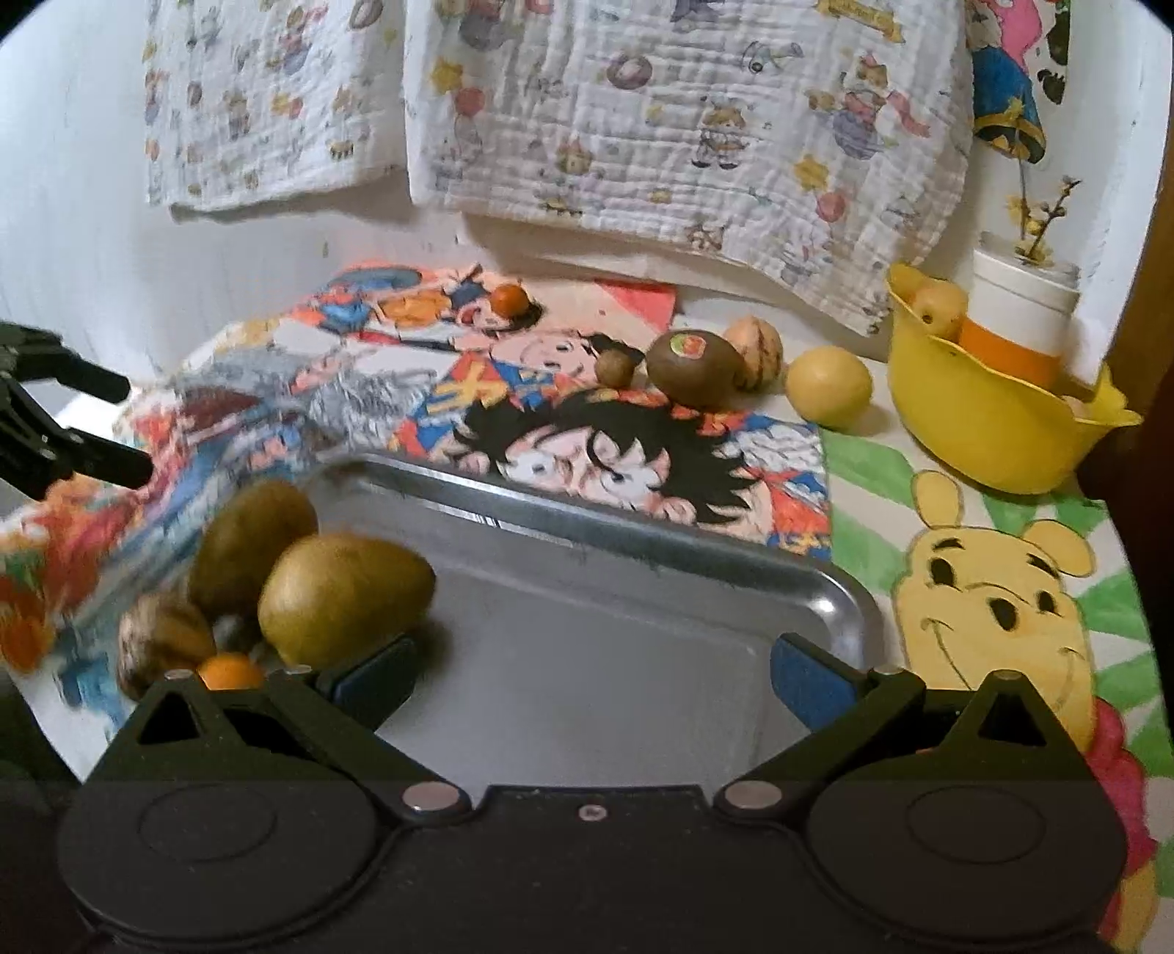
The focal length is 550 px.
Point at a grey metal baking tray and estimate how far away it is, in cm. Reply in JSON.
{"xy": [588, 536], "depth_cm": 26.3}
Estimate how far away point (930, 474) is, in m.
0.33
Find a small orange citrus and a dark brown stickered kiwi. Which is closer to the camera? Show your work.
Small orange citrus: at (228, 672), depth ≈ 16.4 cm
Dark brown stickered kiwi: at (694, 364), depth ≈ 33.9 cm
Compare the depths: 16.4 < 33.9
Closer: small orange citrus
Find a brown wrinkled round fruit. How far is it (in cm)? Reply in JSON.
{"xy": [162, 643], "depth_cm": 15.6}
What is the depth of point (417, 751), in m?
0.18
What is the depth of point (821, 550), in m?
0.26
